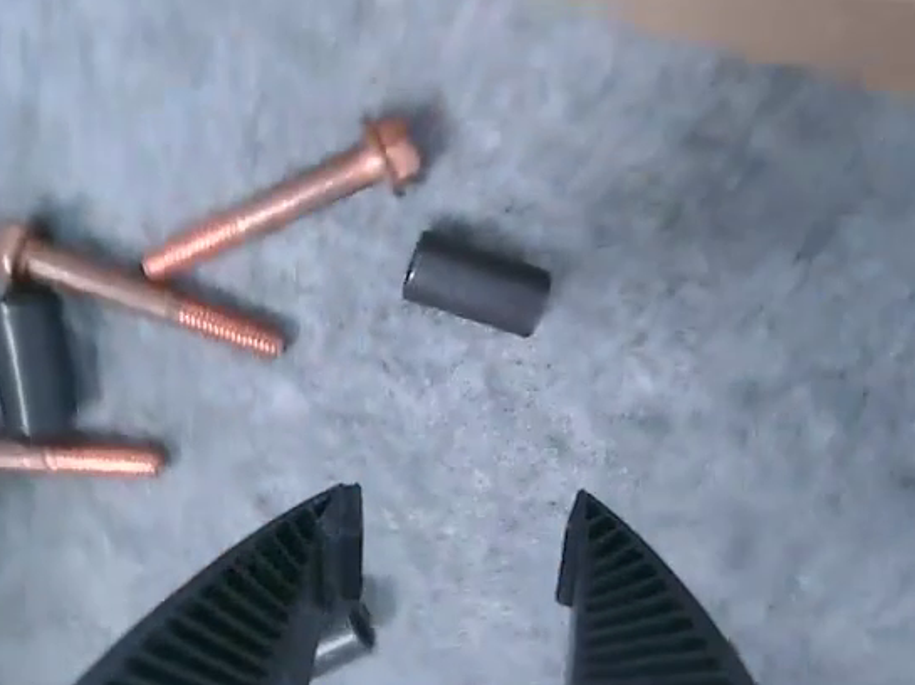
[INFO] object length the lone short black cylindrical sleeve (centimetres): 3.5
[INFO] estimated width of the lone short black cylindrical sleeve (centimetres): 1.7
[INFO] the grey carpet-like worktop at column 742, row 370 → the lone short black cylindrical sleeve at column 477, row 284 length (centimetres): 8.0
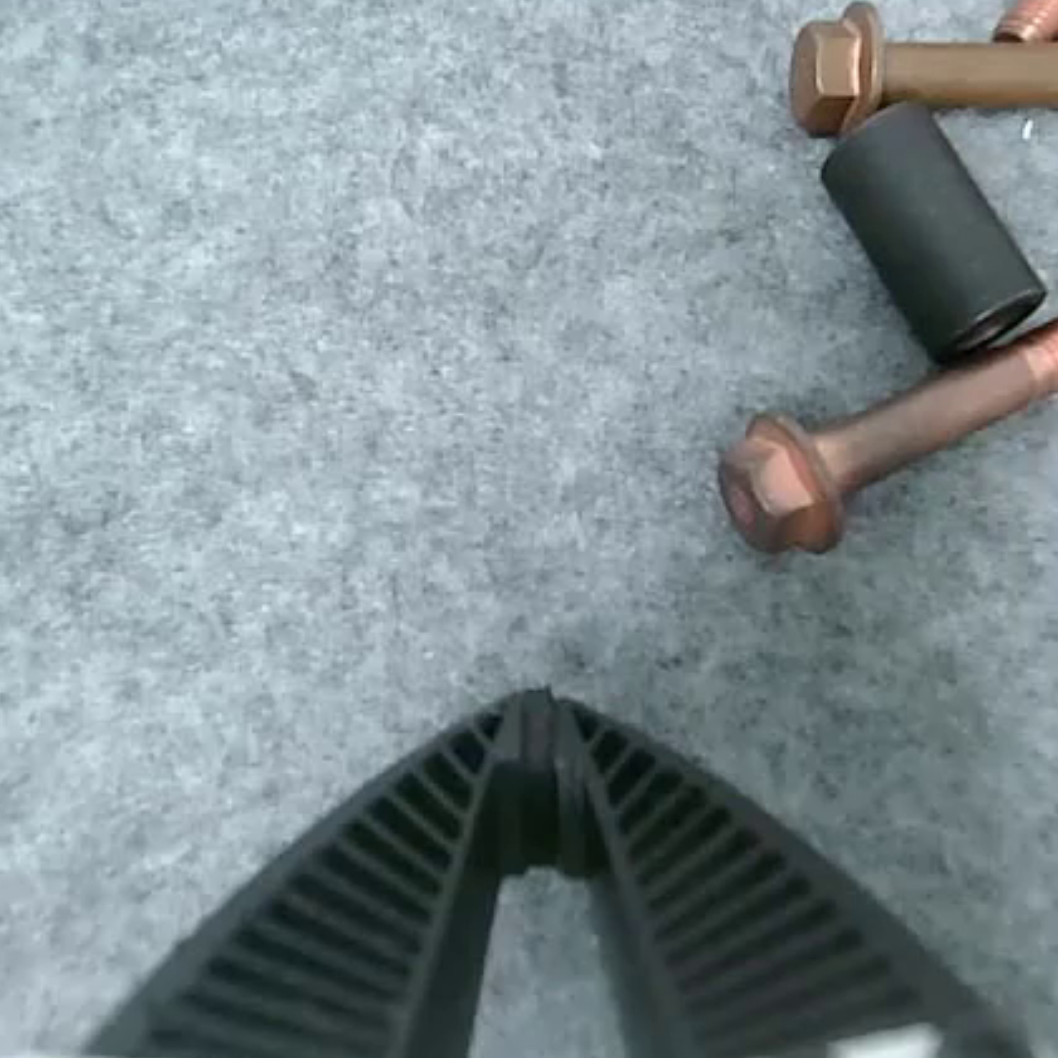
[INFO] object length the sleeve (centimetres): 3.6
[INFO] the sleeve at column 933, row 230 → the bolt at column 953, row 391 length (centimetres): 2.3
